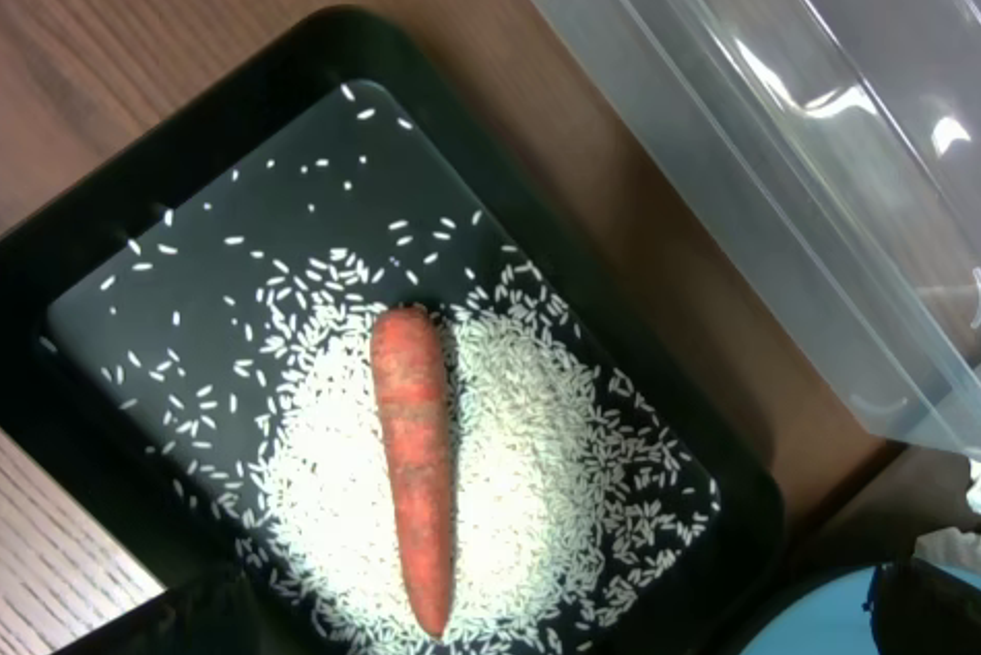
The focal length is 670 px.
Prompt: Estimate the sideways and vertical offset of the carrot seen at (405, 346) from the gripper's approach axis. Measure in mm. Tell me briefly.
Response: It's 58mm left and 34mm down.

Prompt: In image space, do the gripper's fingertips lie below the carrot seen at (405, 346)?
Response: Yes.

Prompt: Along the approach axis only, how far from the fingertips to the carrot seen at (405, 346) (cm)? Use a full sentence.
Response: The axial distance from the jaws to the carrot seen at (405, 346) is 16cm.

